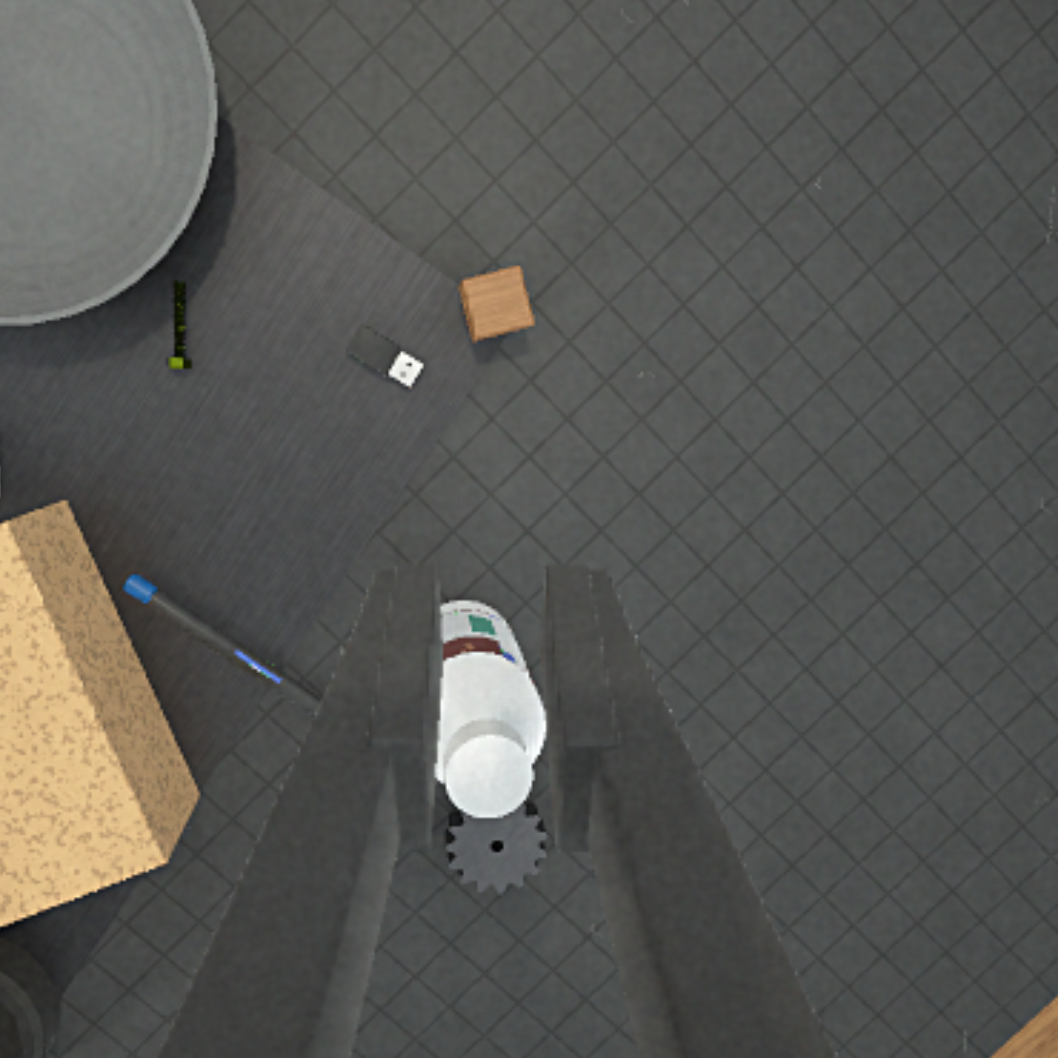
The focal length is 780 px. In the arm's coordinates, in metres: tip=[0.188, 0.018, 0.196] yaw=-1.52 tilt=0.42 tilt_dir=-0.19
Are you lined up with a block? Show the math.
Block: at (496, 304)
Where the gripper would land: (433, 454)
Error right in the picture ≈ 0.027 m
Error up in the picture ≈ 0.068 m
Picture right, in the arm's axes = (cos(yaw), sin(yaw)) = (cos(-1.52), sin(-1.52)) = (0.051, -0.999)
Picture up, in the arm's axes = (-sin(yaw), cos(yaw)) = (0.999, 0.051)
Move = error right * picture right + error up * picture up = 0.027 * (0.051, -0.999) + 0.068 * (0.999, 0.051) = (0.069, -0.024) m
Goal = tip + move = (0.188, 0.018) + (0.069, -0.024) = (0.257, -0.006) m
Distance to move = sqrt(0.069^2 + (-0.024)^2) = 0.073 m
Lined up (within 0.02 m)? 0.073 >= 0.02, so no
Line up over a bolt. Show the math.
Bolt: at (178, 327)
Where the gripper would land: (433, 454)
Error right in the picture ≈ -0.112 m
Error up in the picture ≈ 0.060 m
Picture right, in the arm's axes = (cos(yaw), sin(yaw)) = (cos(-1.52), sin(-1.52)) = (0.051, -0.999)
Picture up, in the arm's axes = (-sin(yaw), cos(yaw)) = (0.999, 0.051)
Move = error right * picture right + error up * picture up = -0.112 * (0.051, -0.999) + 0.060 * (0.999, 0.051) = (0.054, 0.115) m
Goal = tip + move = (0.188, 0.018) + (0.054, 0.115) = (0.242, 0.133) m
Distance to move = sqrt(0.054^2 + 0.115^2) = 0.127 m
Lined up before the move (within 0.02 m)? 0.127 >= 0.02, so no
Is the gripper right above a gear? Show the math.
Gear: at (496, 847)
Where the gripper would land: (433, 454)
Error right in the picture ≈ 0.028 m
Error up in the picture ≈ -0.198 m
Picture right, in the arm's axes = (cos(yaw), sin(yaw)) = (cos(-1.52), sin(-1.52)) = (0.051, -0.999)
Picture up, in the arm's axes = (-sin(yaw), cos(yaw)) = (0.999, 0.051)
Move = error right * picture right + error up * picture up = 0.028 * (0.051, -0.999) + (-0.198) * (0.999, 0.051) = (-0.196, -0.038) m
Goal = tip + move = (0.188, 0.018) + (-0.196, -0.038) = (-0.008, -0.020) m
Distance to move = sqrt((-0.196)^2 + (-0.038)^2) = 0.200 m
Lined up (within 0.02 m)? 0.200 >= 0.02, so no
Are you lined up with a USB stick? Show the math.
USB stick: at (384, 356)
Where the gripper would land: (433, 454)
Error right in the picture ≈ -0.022 m
Error up in the picture ≈ 0.046 m
Picture right, in the arm's axes = (cos(yaw), sin(yaw)) = (cos(-1.52), sin(-1.52)) = (0.051, -0.999)
Picture up, in the arm's axes = (-sin(yaw), cos(yaw)) = (0.999, 0.051)
Move = error right * picture right + error up * picture up = -0.022 * (0.051, -0.999) + 0.046 * (0.999, 0.051) = (0.045, 0.024) m
Goal = tip + move = (0.188, 0.018) + (0.045, 0.024) = (0.233, 0.042) m
Distance to move = sqrt(0.045^2 + 0.024^2) = 0.051 m
Lined up (within 0.02 m)? 0.051 >= 0.02, so no
